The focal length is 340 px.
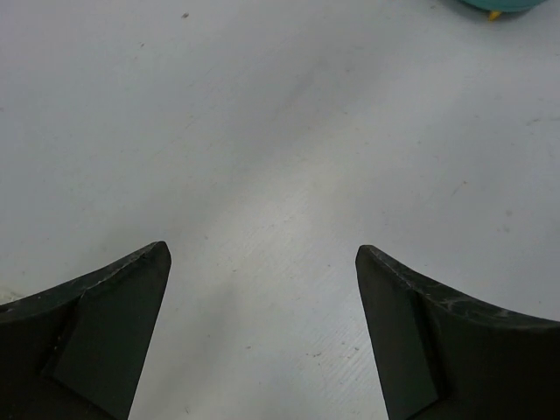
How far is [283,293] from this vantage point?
294 mm

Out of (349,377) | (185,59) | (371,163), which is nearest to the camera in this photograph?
(349,377)

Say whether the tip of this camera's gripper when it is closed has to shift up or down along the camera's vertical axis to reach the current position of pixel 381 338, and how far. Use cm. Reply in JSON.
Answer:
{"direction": "down", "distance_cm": 2.5}

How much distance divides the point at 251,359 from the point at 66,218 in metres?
0.204

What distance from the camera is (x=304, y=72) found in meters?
0.347

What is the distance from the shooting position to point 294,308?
291 millimetres

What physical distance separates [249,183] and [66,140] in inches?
7.06

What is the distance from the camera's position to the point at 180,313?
28.7cm

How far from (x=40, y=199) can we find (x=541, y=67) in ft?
1.682

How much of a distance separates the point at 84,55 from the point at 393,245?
0.356 m

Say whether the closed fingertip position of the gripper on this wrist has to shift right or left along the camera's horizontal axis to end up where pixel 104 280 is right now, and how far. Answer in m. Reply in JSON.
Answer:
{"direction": "left", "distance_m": 0.044}

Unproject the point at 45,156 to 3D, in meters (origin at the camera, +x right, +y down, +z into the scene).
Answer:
(-0.212, -0.053, 0.317)

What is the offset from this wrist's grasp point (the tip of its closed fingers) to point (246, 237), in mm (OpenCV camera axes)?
(-19, 5, 155)

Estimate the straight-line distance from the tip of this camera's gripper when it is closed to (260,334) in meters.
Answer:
0.160

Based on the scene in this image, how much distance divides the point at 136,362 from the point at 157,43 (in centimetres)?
33.2

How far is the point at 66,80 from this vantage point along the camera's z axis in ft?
1.106

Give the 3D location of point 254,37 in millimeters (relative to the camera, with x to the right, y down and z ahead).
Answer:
(-20, -183, 356)

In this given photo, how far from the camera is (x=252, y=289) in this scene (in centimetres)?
29.4

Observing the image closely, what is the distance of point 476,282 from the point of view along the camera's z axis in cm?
30.0

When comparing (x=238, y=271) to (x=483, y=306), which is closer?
(x=483, y=306)

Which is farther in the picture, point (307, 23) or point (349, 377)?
point (307, 23)

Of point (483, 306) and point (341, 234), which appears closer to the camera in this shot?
point (483, 306)

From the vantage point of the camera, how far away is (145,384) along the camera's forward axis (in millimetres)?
273

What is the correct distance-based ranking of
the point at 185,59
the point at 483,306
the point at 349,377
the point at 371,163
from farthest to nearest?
the point at 185,59 > the point at 371,163 > the point at 349,377 > the point at 483,306

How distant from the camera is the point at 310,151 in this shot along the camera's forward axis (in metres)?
0.326

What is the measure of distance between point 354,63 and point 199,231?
0.757ft

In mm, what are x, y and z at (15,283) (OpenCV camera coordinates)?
(-220, 59, 289)
